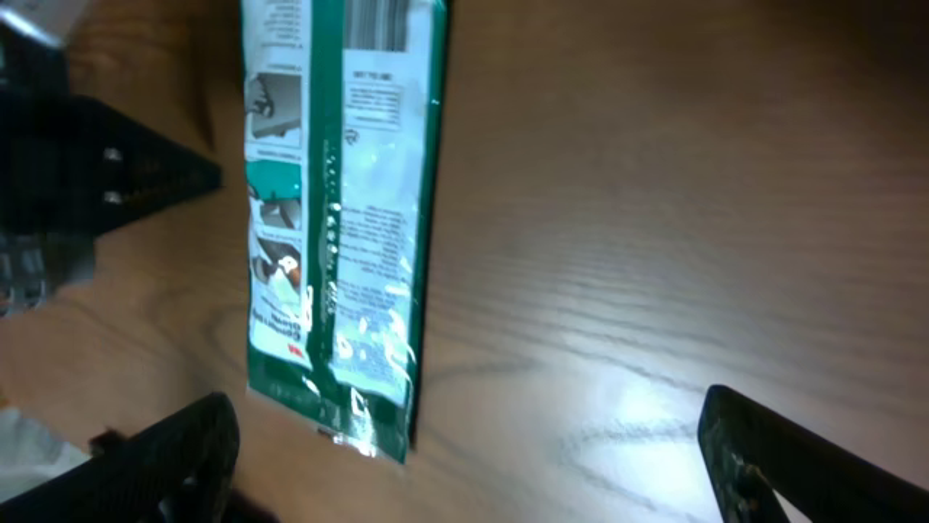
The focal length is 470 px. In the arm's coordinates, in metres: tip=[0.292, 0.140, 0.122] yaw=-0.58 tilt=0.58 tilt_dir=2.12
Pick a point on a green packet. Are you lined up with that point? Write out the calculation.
Green packet: at (343, 55)
Where the gripper would land: (616, 288)
Offset right in the picture ≈ -0.140 m
Offset up in the picture ≈ 0.108 m
Picture right, in the arm's axes = (cos(yaw), sin(yaw)) = (cos(-0.58), sin(-0.58)) = (0.836, -0.548)
Picture up, in the arm's axes = (-sin(yaw), cos(yaw)) = (0.548, 0.836)
Move = offset right × picture right + offset up × picture up = -0.140 × (0.836, -0.548) + 0.108 × (0.548, 0.836) = (-0.058, 0.167) m
New position = tip + move = (0.292, 0.140) + (-0.058, 0.167) = (0.234, 0.307) m
Distance to move = √((-0.058)² + 0.167²) = 0.177 m
Lined up (within 0.02 m)? 0.177 ≥ 0.02, so no
